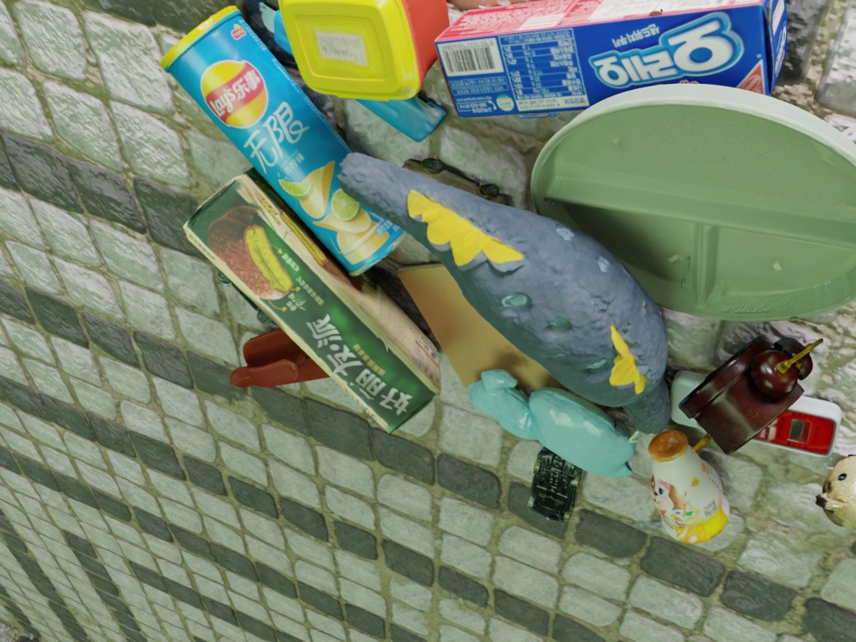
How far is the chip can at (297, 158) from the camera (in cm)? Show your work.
Opposite edges: (193, 30), (392, 250)
Real size across the view ≈ 23.2 cm
Size in pixels = √((392 - 193)² + (250 - 30)²) = 297 px
Focal length ≈ 820 px
Distance = focal length × real size / size in pixels = 820 × 23.2 / 297 = 64.1 cm
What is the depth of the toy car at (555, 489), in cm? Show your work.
Opposite edges: (562, 458), (546, 518)
Real size across the view ≈ 6.3 cm
Size in pixels = √((562 - 546)² + (518 - 458)²) = 62 px
Distance = focal length × real size / size in pixels = 820 × 6.3 / 62 = 83.3 cm
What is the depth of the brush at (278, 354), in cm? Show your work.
Opposite edges: (230, 382), (321, 368)
Real size across the view ≈ 9.3 cm
Size in pixels = √((321 - 230)² + (382 - 368)²) = 92 px
Distance = focal length × real size / size in pixels = 820 × 9.3 / 92 = 82.9 cm
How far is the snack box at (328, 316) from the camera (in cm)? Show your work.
Opposite edges: (189, 217), (406, 422)
Real size across the view ≈ 25.6 cm
Size in pixels = √((406 - 189)² + (422 - 217)²) = 299 px
Distance = focal length × real size / size in pixels = 820 × 25.6 / 299 = 70.2 cm
